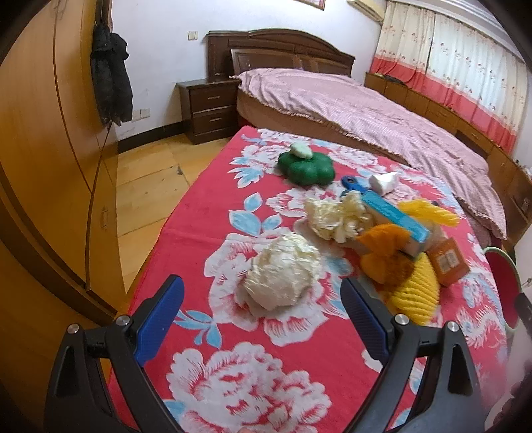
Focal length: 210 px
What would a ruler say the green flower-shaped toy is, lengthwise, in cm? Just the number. 9.2
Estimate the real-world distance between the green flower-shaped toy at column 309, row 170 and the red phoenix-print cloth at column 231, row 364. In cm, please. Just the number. 26.2
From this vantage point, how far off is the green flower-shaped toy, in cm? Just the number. 29.0
